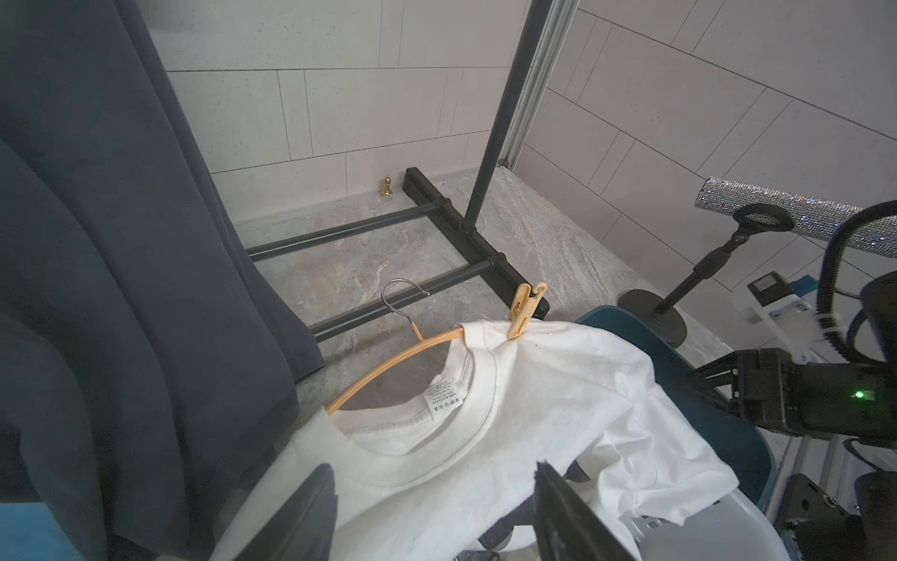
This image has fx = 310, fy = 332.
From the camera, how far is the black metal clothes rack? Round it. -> 51 cm
